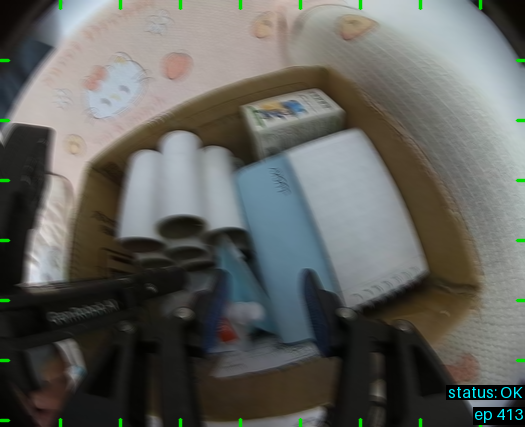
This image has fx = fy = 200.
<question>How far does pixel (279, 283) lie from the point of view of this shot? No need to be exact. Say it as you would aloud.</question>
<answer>Fifteen centimetres.</answer>
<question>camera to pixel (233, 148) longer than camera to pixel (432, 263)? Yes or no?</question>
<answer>Yes.</answer>
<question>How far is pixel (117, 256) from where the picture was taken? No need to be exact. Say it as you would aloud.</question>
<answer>Eighteen centimetres.</answer>
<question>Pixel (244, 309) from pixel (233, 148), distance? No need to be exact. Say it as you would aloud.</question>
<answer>Seventeen centimetres.</answer>
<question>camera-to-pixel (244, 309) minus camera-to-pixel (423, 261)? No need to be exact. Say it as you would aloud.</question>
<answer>Five centimetres.</answer>
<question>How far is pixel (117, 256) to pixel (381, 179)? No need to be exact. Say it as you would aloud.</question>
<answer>Twenty-six centimetres.</answer>
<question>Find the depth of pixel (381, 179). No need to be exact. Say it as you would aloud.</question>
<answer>Thirteen centimetres.</answer>
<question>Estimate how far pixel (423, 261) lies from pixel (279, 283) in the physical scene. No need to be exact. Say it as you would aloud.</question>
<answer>Eleven centimetres.</answer>
